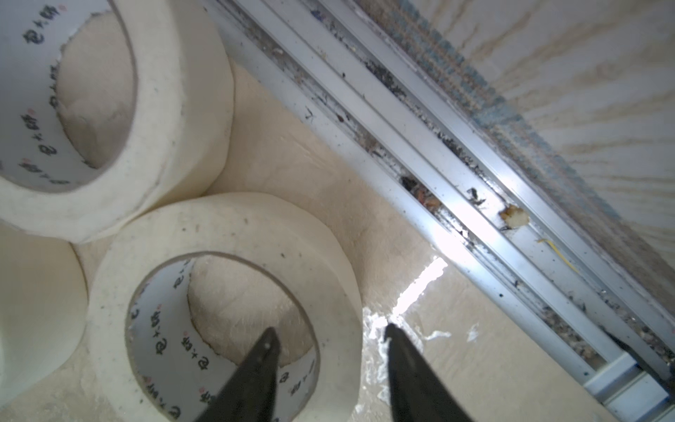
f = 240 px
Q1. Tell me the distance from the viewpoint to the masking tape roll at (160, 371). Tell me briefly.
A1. From the viewpoint of this photo, the masking tape roll at (160, 371) is 11.1 centimeters away.

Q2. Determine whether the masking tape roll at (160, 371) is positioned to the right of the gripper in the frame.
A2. No.

